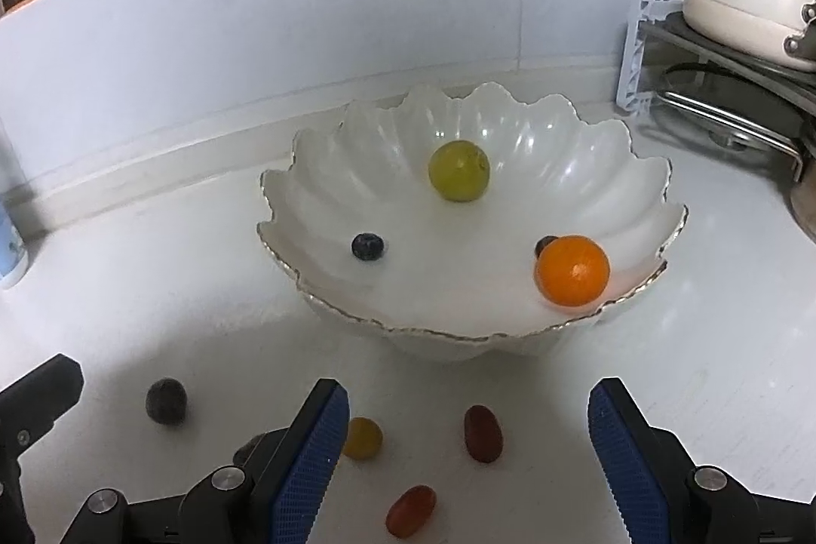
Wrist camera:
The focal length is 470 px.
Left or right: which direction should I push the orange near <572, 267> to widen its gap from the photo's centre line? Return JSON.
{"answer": "right"}
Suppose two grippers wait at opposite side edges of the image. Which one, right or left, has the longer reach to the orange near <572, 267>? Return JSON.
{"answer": "left"}
